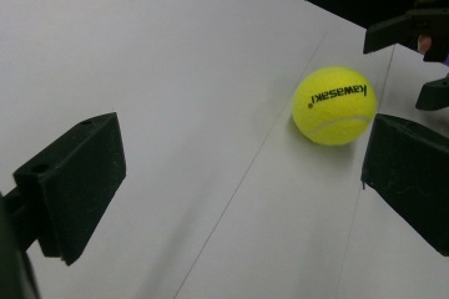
the tennis ball at 334,107_width = 63 millimetres
